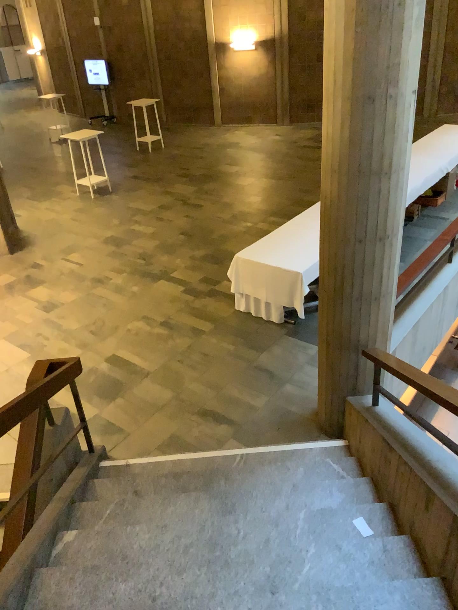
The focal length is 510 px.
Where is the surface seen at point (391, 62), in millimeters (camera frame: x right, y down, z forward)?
(866, -1256, 2697)

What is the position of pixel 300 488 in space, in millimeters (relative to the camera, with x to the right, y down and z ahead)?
(465, 1220, 3258)

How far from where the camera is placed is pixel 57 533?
2.97 metres

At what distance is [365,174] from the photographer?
9.90 feet

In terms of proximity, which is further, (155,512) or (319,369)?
(319,369)

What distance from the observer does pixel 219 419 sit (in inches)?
175

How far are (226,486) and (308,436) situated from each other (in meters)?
1.03

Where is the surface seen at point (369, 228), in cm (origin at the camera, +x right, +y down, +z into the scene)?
(89, -44, 318)

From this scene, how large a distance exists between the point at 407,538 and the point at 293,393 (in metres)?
2.21

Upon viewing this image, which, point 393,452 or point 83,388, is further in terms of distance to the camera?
point 83,388

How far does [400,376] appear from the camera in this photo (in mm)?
2773

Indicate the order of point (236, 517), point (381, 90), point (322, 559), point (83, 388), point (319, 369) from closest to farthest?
point (322, 559)
point (381, 90)
point (236, 517)
point (319, 369)
point (83, 388)

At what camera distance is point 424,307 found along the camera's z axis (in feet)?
15.6

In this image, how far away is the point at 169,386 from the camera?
196 inches

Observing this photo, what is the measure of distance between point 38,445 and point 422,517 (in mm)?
2201

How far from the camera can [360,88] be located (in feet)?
9.12

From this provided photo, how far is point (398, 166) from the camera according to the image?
302 cm

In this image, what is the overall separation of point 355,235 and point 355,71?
0.97 meters

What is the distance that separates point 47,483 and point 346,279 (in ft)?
8.07

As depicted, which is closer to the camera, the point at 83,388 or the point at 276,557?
the point at 276,557

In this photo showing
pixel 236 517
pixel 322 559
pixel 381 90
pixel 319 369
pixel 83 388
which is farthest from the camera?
pixel 83 388

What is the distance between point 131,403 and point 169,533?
2.04m

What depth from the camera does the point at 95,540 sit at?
9.41 feet
